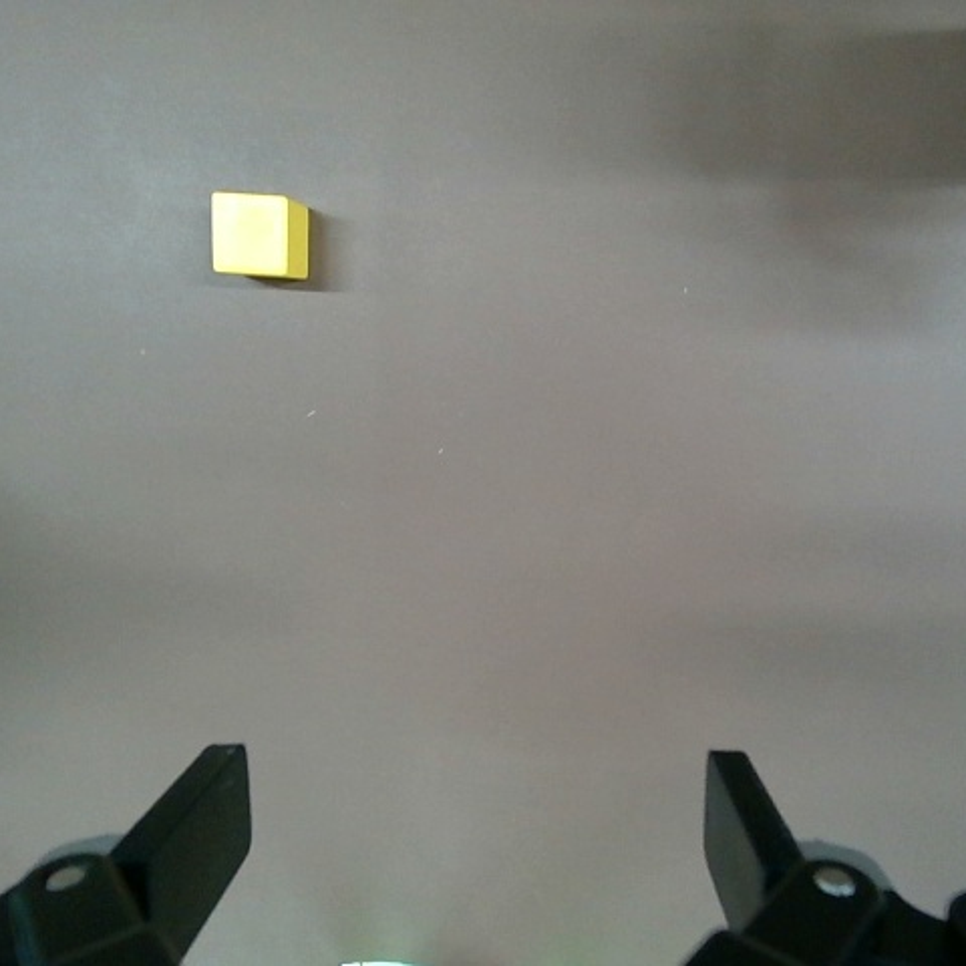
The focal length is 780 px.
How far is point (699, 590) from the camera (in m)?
0.588
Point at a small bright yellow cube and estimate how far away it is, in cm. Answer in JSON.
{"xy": [260, 238], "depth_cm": 50.2}
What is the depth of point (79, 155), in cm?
54.2
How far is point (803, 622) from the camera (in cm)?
59.0
